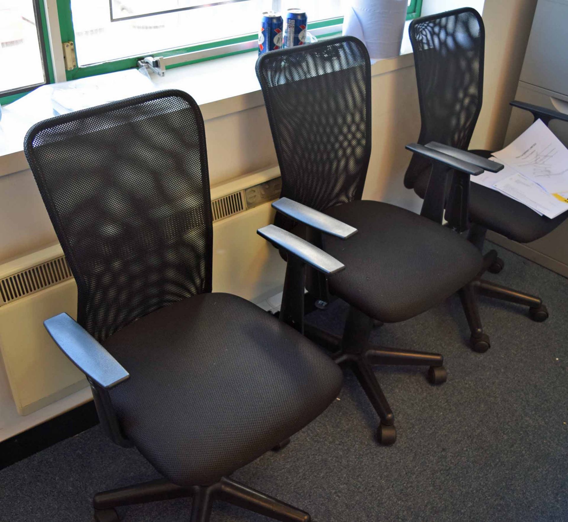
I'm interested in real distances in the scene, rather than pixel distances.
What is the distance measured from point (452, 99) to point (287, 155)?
2.49ft

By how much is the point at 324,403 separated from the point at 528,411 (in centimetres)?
93

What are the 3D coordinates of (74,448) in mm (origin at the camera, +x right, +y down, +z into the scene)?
(-626, 561, 1757)

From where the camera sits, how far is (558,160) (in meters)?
2.17

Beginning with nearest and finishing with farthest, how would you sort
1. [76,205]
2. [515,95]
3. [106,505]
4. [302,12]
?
[76,205]
[106,505]
[302,12]
[515,95]

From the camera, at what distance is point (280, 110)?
5.33 feet

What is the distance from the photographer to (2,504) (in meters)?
1.59

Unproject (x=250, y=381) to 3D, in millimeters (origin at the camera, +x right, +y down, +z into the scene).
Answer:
(-74, 264, 1285)

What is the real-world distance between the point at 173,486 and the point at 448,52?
5.35ft

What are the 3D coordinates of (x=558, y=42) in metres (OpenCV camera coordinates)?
(1.04, -0.83, 2.22)

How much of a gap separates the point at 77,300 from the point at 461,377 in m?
1.29

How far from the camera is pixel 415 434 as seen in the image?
1813mm

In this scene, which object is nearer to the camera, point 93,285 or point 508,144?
point 93,285

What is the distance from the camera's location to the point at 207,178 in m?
1.45

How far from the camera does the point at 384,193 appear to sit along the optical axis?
2391mm

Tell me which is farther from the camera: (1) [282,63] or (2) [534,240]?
(2) [534,240]

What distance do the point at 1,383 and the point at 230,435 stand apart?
78 cm

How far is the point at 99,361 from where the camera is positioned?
1093 mm

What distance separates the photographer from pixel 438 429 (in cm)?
183

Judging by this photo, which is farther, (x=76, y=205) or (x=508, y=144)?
(x=508, y=144)

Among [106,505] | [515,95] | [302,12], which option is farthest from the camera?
[515,95]

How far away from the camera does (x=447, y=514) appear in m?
1.59

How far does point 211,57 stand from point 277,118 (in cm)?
51
